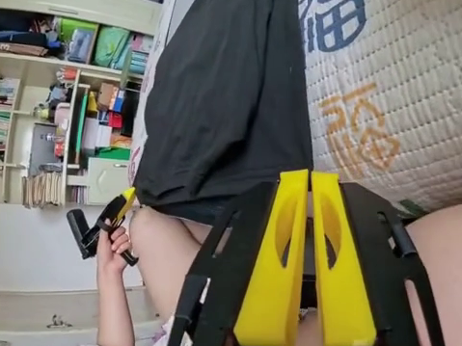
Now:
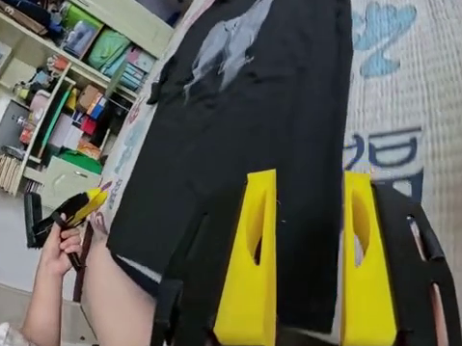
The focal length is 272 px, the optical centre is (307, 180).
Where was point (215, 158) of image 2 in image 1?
[204, 67]
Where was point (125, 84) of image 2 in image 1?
[136, 71]
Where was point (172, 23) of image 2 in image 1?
[161, 0]
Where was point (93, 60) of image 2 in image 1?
[99, 59]
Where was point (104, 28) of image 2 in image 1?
[100, 27]
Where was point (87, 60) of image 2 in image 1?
[94, 61]
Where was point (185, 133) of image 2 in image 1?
[181, 65]
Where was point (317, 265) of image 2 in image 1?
[290, 106]
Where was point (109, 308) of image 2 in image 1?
[154, 250]
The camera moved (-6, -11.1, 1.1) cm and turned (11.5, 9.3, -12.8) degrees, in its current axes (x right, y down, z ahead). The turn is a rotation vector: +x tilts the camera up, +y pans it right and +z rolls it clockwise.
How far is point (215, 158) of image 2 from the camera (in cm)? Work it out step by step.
Same point in image 1: (204, 67)
Lens distortion: too large to triangulate
Depth by eye ≈ 40.1 cm
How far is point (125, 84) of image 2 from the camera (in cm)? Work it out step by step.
Same point in image 1: (136, 71)
Lens distortion: too large to triangulate
Depth by eye ≈ 231.3 cm
